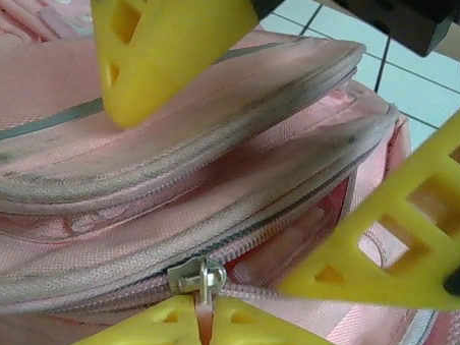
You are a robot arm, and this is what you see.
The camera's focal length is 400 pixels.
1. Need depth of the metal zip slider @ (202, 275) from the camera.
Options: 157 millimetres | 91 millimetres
91 millimetres
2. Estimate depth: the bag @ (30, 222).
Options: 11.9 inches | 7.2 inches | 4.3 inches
4.3 inches
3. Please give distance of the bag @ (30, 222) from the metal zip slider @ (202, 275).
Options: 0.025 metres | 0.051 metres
0.051 metres
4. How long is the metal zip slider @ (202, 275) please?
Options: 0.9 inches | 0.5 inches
0.5 inches
